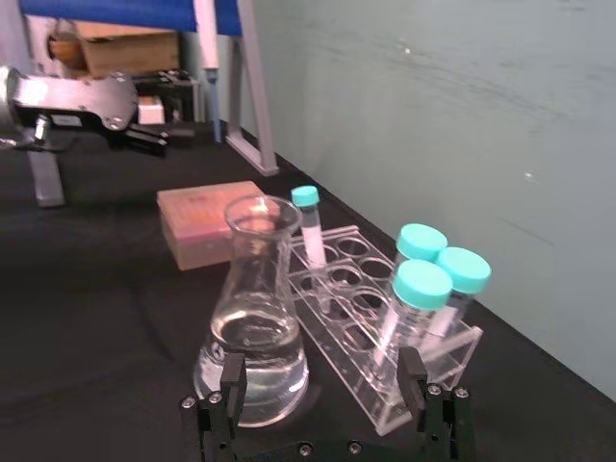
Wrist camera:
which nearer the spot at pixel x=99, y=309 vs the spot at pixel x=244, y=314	the spot at pixel x=244, y=314
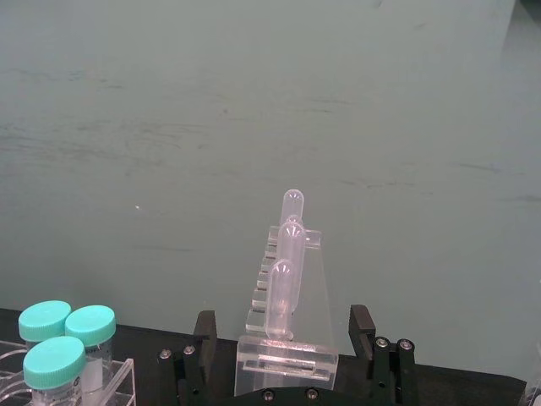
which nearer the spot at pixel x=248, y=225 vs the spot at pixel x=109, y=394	the spot at pixel x=109, y=394
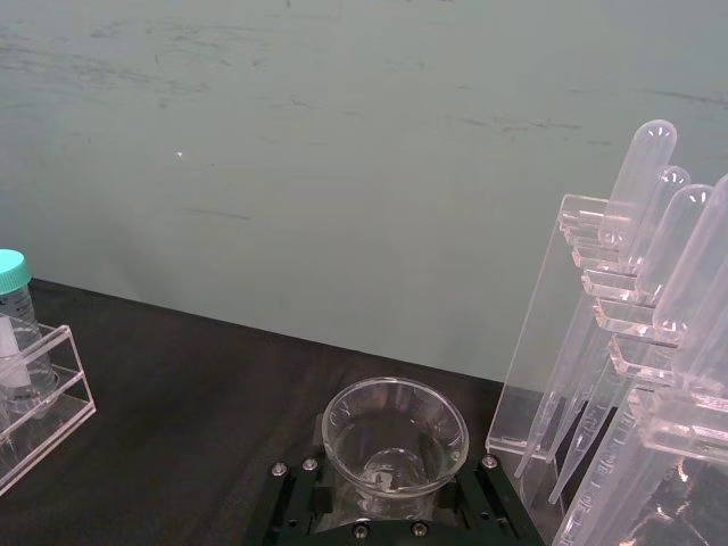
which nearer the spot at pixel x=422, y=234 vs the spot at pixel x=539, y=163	the spot at pixel x=539, y=163
